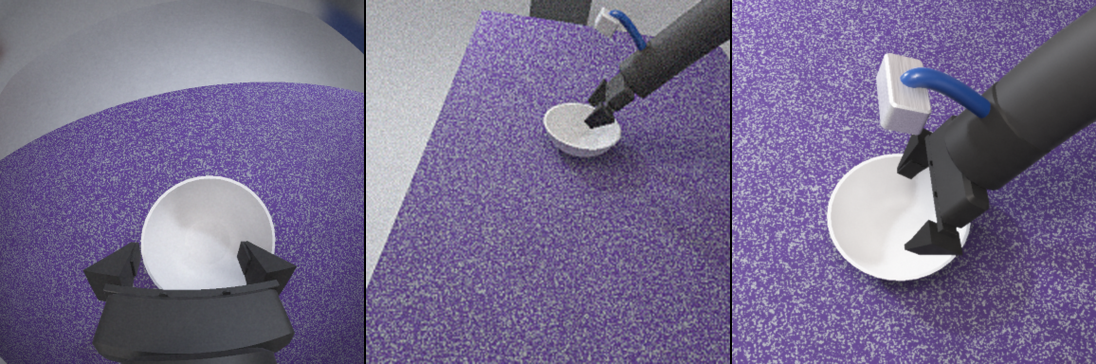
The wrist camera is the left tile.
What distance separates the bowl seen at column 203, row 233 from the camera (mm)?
201 mm

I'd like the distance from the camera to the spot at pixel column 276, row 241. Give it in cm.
19.0 cm

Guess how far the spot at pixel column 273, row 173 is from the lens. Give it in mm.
219 mm

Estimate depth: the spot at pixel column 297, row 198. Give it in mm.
204 mm

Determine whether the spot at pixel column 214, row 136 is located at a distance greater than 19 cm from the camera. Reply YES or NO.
YES

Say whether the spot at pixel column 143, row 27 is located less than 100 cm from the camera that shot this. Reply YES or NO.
NO

